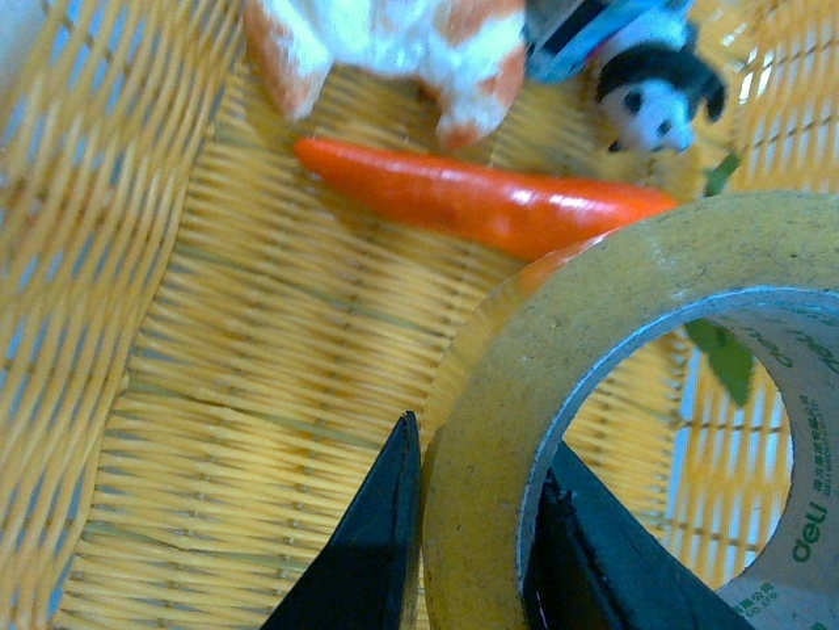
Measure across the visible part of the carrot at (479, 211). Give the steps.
Physical span ~ 2.5 cm
Opposite edges: (475, 241), (486, 169)
Span in pixels = sqrt((486 - 475)**2 + (241 - 169)**2) = 73 px
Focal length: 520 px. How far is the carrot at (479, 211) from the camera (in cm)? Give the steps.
Distance = focal length * physical span / span in pixels = 520 * 2.5 / 73 = 17.8 cm
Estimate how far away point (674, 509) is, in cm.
21.6
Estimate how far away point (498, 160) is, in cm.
20.6
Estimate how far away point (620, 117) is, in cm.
20.3
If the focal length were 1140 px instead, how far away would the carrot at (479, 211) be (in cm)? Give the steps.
Distance = focal length * physical span / span in pixels = 1140 * 2.5 / 73 = 39.0 cm
